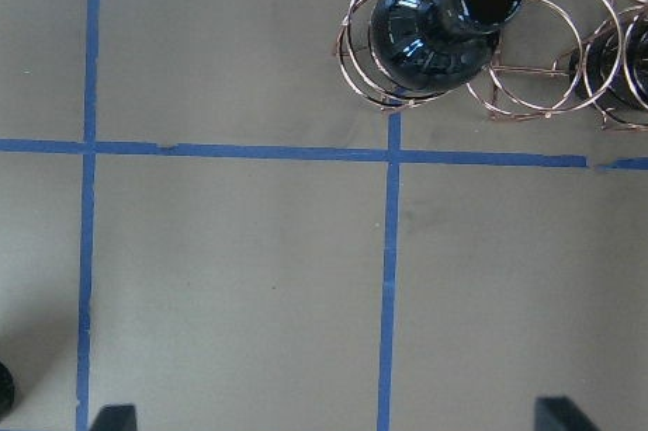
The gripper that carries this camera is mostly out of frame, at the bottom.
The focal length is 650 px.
In the wrist camera image, what side-to-side and up-down translation aligns the tool tip with the bottle @ (437, 18)? Roughly is fine. Reply in plain English. Go 6 cm right and 12 cm up.
How far in the gripper's pointing direction does the bottle @ (437, 18) lie beyond the fingertips? Roughly is fine. Reply in plain English. Around 15 cm to go.
